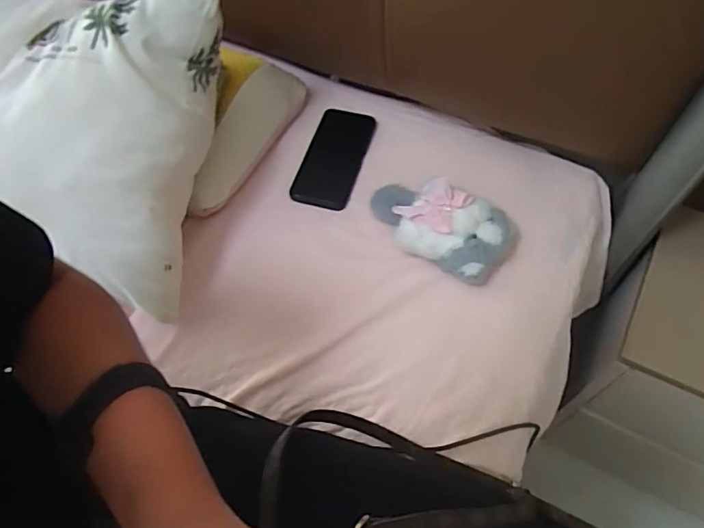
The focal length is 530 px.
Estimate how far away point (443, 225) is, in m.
0.608
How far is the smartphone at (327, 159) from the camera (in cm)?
73.7
